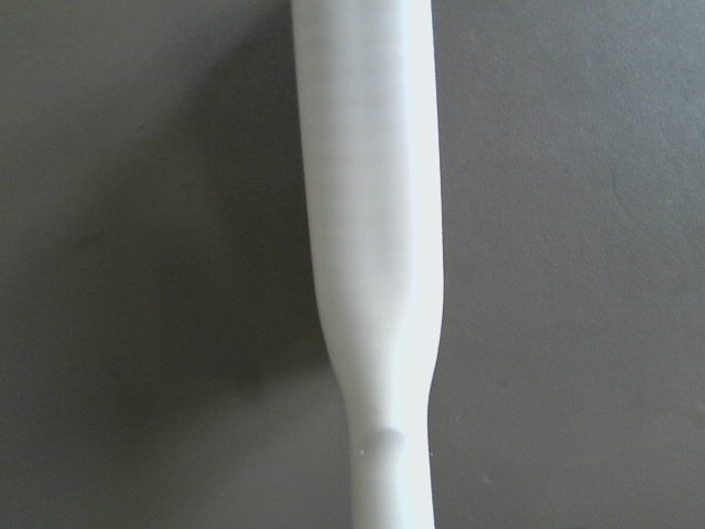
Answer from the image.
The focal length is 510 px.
Tell me the distance between the camera and pixel (382,149). 5.6 inches
distance pixel (260,118) and pixel (578,116) 4.9 inches
please estimate depth for pixel (260,118) 8.1 inches
how far between pixel (674,347) and pixel (148,487) 9.0 inches
